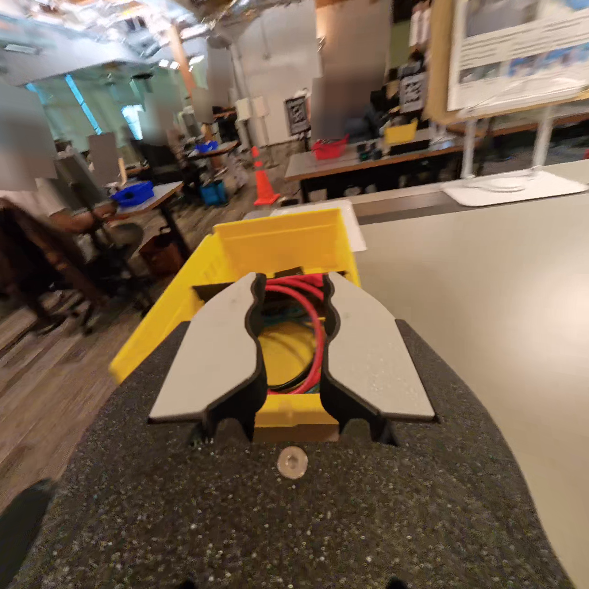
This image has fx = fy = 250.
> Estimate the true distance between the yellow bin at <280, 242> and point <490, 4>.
Close to 22.9 in.
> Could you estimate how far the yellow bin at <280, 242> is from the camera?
Maybe 16.8 in.
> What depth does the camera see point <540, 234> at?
Around 16.1 in.
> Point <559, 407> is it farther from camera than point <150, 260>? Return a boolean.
false
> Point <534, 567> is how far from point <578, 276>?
approx 17.5 in
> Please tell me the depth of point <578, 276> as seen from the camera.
Maybe 12.8 in.
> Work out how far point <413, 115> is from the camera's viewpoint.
About 96.4 in.
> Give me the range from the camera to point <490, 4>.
Maybe 17.7 in.
